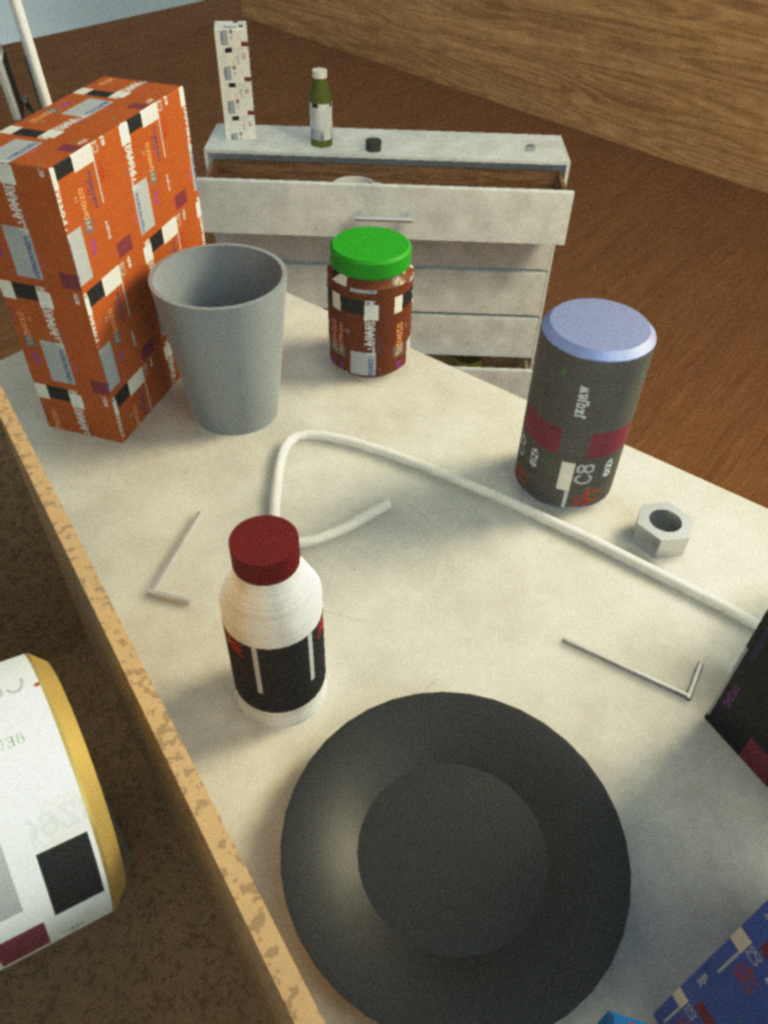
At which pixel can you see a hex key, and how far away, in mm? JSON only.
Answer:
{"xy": [169, 564], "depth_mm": 470}

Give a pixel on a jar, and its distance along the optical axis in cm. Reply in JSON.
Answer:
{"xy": [369, 300], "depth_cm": 56.6}

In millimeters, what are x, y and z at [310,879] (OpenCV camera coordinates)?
(-31, 157, 333)

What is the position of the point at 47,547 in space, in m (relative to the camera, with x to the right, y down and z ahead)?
(-0.162, 0.017, 0.375)

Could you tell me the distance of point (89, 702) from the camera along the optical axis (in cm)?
40.3

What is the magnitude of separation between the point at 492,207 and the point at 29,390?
1.222m

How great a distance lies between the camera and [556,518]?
0.502 metres

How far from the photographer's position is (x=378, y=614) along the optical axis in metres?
0.452

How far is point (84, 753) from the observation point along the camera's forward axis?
0.630ft

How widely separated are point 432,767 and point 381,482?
0.211 metres

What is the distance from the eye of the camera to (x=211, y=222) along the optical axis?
5.333 feet

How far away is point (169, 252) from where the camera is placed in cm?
55.7

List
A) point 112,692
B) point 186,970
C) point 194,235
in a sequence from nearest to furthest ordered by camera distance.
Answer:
1. point 186,970
2. point 112,692
3. point 194,235

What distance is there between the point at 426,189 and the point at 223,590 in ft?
4.596

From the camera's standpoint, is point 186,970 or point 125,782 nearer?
point 186,970

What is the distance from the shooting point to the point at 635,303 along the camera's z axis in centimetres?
244.1

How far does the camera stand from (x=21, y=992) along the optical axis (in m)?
0.309

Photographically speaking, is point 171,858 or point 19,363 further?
point 19,363

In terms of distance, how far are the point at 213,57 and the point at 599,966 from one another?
15.822ft
